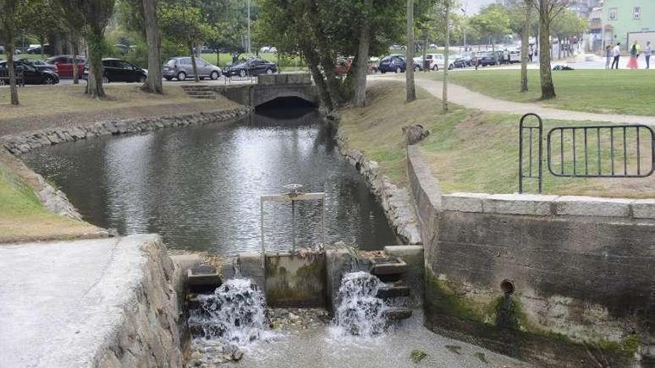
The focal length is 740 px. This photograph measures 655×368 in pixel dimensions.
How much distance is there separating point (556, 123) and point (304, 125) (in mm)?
24275

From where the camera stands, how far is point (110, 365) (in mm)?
6520

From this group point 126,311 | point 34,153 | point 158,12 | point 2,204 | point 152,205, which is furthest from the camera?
point 158,12

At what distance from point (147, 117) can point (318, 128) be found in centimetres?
879

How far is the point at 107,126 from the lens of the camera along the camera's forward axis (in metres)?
35.2

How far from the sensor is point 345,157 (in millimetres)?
27125

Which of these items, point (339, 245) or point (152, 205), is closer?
point (339, 245)

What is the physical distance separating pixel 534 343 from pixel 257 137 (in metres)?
24.8

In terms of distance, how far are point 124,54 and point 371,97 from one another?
30193 mm

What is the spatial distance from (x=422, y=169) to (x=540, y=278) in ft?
20.5

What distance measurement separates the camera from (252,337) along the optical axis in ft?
37.4

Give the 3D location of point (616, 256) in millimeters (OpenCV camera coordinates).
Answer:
(3921, 989, 10086)

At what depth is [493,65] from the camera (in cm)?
6869

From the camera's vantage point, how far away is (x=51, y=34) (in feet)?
178

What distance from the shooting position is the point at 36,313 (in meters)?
7.40

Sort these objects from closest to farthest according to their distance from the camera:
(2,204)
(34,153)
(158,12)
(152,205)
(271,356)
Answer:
(271,356)
(2,204)
(152,205)
(34,153)
(158,12)

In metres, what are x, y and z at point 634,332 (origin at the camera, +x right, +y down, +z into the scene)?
(4.12, 2.00, 9.98)

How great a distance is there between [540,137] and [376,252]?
4238 millimetres

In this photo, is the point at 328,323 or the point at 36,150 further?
the point at 36,150

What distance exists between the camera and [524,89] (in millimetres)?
29109

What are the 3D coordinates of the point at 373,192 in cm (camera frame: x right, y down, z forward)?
(126, 25, 2048)

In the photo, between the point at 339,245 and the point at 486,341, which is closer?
the point at 486,341

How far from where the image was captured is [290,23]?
38531 millimetres
